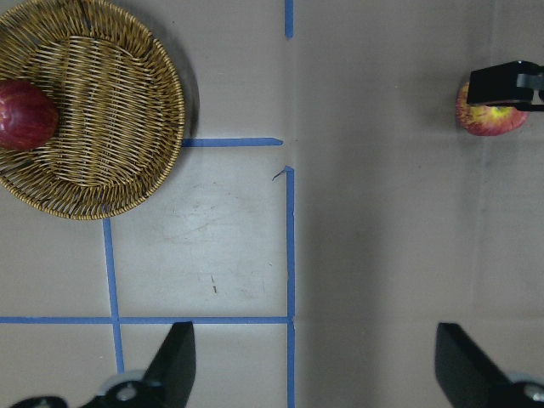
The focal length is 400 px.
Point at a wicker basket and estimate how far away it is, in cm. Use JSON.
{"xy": [110, 78], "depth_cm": 46.9}
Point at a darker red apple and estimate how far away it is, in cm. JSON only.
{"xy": [29, 115], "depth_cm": 42.3}
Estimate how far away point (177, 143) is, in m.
0.448
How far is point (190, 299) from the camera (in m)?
0.533
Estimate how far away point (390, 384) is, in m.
0.554
